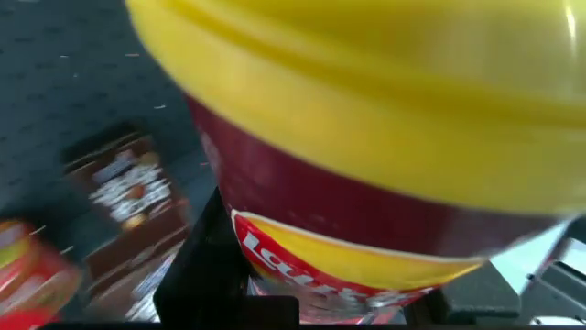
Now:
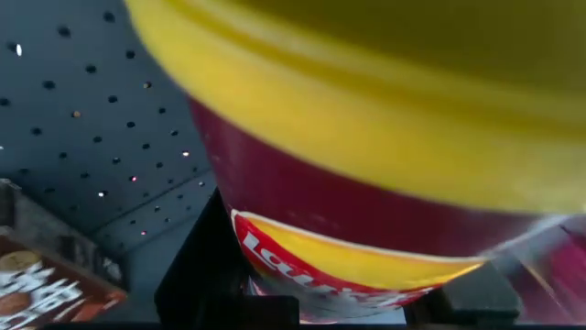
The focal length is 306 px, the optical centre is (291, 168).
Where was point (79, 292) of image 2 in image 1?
[167, 193]
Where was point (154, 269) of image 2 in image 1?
[202, 191]
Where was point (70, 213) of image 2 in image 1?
[157, 147]
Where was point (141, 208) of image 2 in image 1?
[193, 149]
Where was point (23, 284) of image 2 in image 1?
[147, 177]
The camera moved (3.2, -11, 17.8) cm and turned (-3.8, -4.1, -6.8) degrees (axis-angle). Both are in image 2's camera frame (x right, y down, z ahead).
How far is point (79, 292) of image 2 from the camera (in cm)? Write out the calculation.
Same point in image 1: (167, 193)
Lens distortion: small
Corrected for the turn = (167, 193) rotated by (3.8, 4.1, 6.8) degrees = (191, 159)
Disparity in y = 159 - 292 = -133 px
Pixels from centre = 159 - 168 = -9 px
Depth = (focal length × move down - pixels from centre × move ahead) / disparity = (306 × (-11) - (-9) × 17.8) / (-133) = (-3366 - (-160.2)) / (-133) = -3205.8 / (-133) = 24.1 cm
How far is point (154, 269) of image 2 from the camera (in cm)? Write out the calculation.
Same point in image 1: (202, 191)
Lens distortion: small
Corrected for the turn = (202, 191) rotated by (3.8, 4.1, 6.8) degrees = (225, 161)
Disparity in y = 161 - 269 = -108 px
Pixels from centre = 161 - 168 = -7 px
Depth = (focal length × move down - pixels from centre × move ahead) / disparity = (306 × (-11) - (-7) × 17.8) / (-108) = (-3366 - (-124.6)) / (-108) = -3241.4 / (-108) = 30.0 cm
